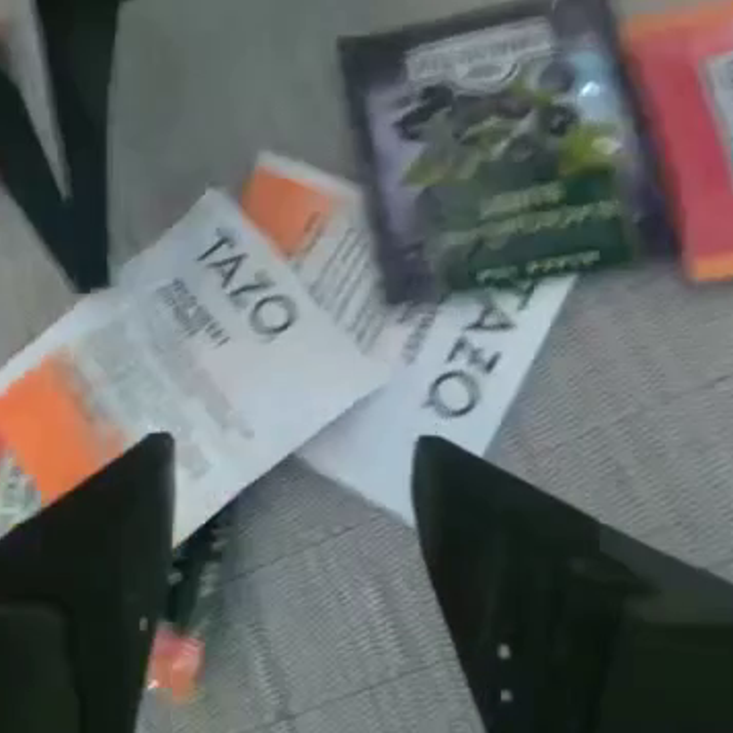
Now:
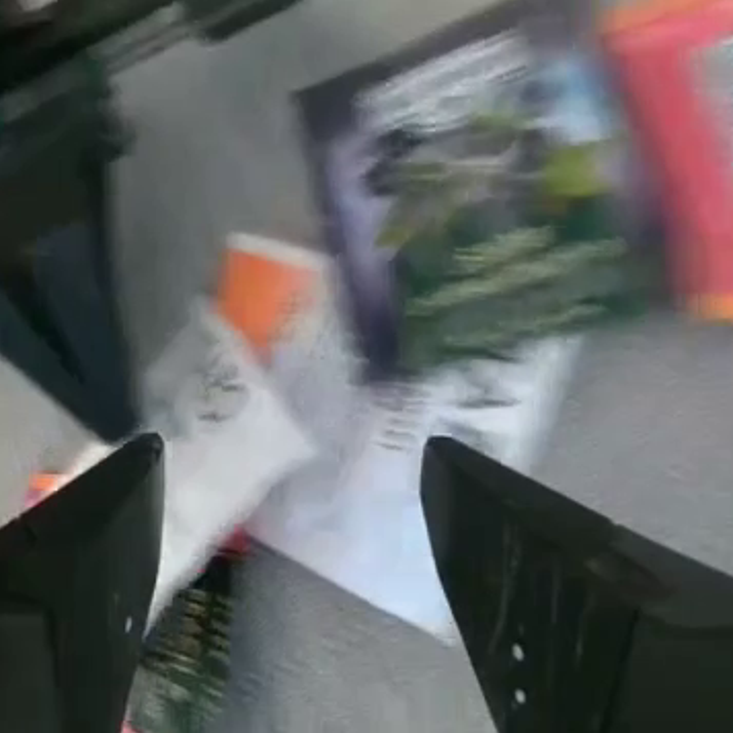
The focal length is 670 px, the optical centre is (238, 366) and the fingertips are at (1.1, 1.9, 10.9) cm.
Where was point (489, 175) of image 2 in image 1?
[511, 137]
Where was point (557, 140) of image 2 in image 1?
[572, 115]
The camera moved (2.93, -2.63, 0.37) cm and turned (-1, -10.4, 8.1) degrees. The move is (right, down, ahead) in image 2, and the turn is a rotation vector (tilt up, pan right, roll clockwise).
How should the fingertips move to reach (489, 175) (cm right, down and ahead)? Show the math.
In image 1: (511, 137)
Lens distortion: small
With the camera's turn undone = (511, 137) rotated by (1, 10.4, -8.1) degrees = (627, 53)
Disparity in x = 627 - 489 = 138 px
Pixels from centre = 627 - 238 = 389 px
Depth = (focal length * move right - pixels from centre * move ahead) / disparity = (670 * 2.93 - 389 * 0.37) / 138 = (1963.1 - 143.93) / 138 = 1819.17 / 138 = 13.2 cm
Right of the camera = (x - centre x) * depth / focal length = (489 - 238) * 13.2 / 670 = 4.9 cm
Down from the camera = (y - centre y) * depth / focal length = (175 - 366) * 13.2 / 670 = -3.8 cm
From the fingertips = (right, down, depth) - fingertips = (4.9, -3.8, 13.2) - (1.1, 1.9, 10.9) = (3.8, -5.7, 2.3) cm
Between the fingers? no
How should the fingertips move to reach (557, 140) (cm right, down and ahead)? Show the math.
In image 1: (572, 115)
Lens distortion: small
With the camera's turn undone = (572, 115) rotated by (1, 10.4, -8.1) degrees = (697, 13)
Disparity in x = 697 - 557 = 140 px
Pixels from centre = 697 - 238 = 459 px
Depth = (focal length * move right - pixels from centre * move ahead) / disparity = (670 * 2.93 - 459 * 0.37) / 140 = (1963.1 - 169.83) / 140 = 1793.27 / 140 = 12.8 cm
Right of the camera = (x - centre x) * depth / focal length = (557 - 238) * 12.8 / 670 = 6.1 cm
Down from the camera = (y - centre y) * depth / focal length = (140 - 366) * 12.8 / 670 = -4.3 cm
From the fingertips = (right, down, depth) - fingertips = (6.1, -4.3, 12.8) - (1.1, 1.9, 10.9) = (5.0, -6.2, 1.9) cm
Between the fingers? no
